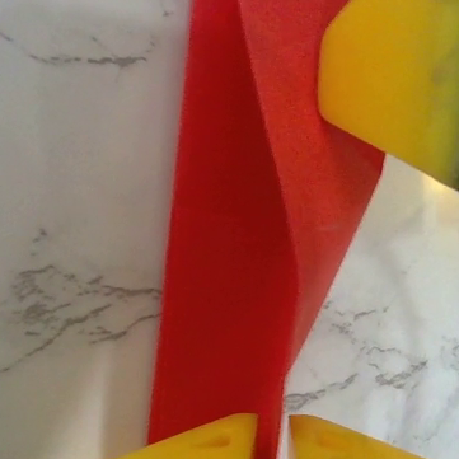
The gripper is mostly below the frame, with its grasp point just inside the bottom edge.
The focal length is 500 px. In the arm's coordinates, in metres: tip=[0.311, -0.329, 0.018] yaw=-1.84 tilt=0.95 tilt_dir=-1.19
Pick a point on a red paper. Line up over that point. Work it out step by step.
Red paper: at (275, 186)
Where the gripper would land: (243, 431)
Gap right in the image ≈ -0.005 m (as if seen from straight overhead; perspective puts the point's pixel right of the landing spot)
Gap up in the image ≈ 0.047 m
Image right, in the arm's axes = (cos(yaw), sin(yaw)) = (cos(-1.84), sin(-1.84)) = (-0.266, -0.964)
Image up, in the arm's axes = (-sin(yaw), cos(yaw)) = (0.964, -0.266)
Move = gap right · image right + gap up · image up = -0.005 · (-0.266, -0.964) + 0.047 · (0.964, -0.266) = (0.047, -0.008) m
Target = tip + move = (0.311, -0.329) + (0.047, -0.008) = (0.358, -0.337) m
Length of the move = √(0.047² + (-0.008)²) = 0.048 m
Lined up already (within 0.02 m)? 0.048 ≥ 0.02, so no
